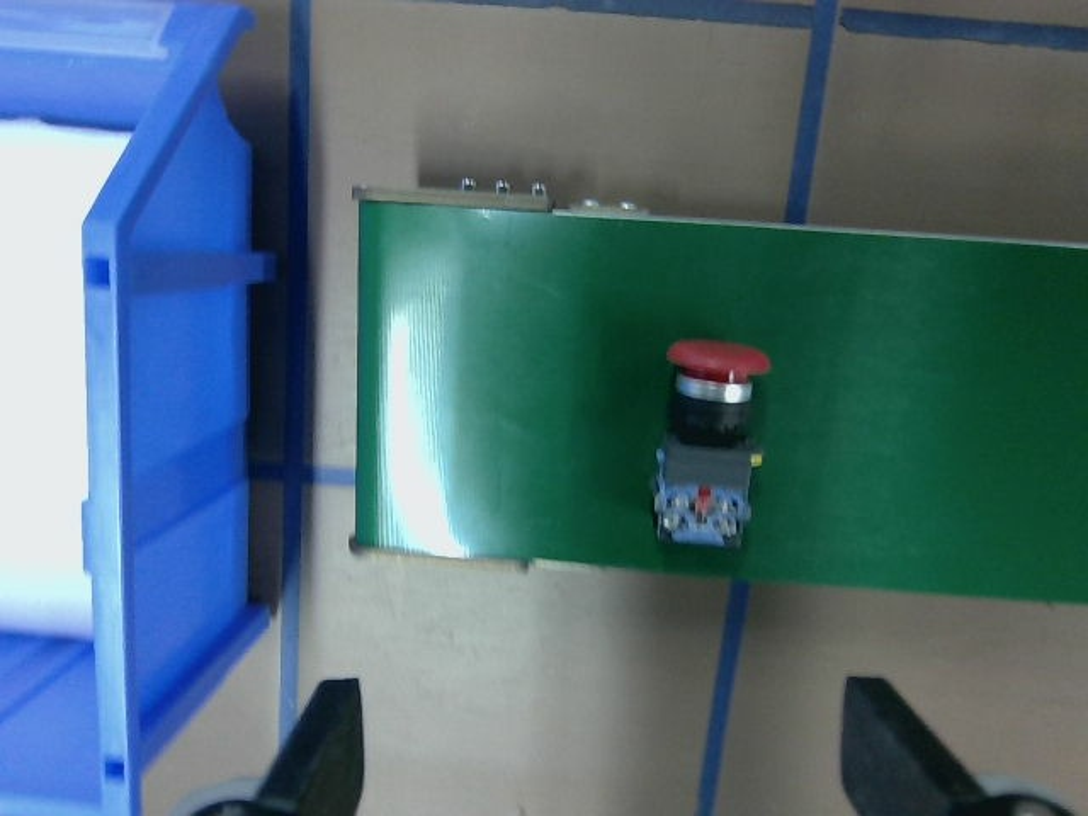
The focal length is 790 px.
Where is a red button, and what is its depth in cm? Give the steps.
Position in the image: (716, 361)
Edge pixels: (667, 354), (769, 368)
Apparent size = sqrt((769 - 667)^2 + (368 - 354)^2) = 103 px
Actual size: about 4.1 cm
Distance = focal length * actual size / apparent size = 790 * 4.1 / 103 = 31.4 cm
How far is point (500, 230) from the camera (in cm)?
31.5
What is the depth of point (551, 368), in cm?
32.7
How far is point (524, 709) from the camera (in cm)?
43.9
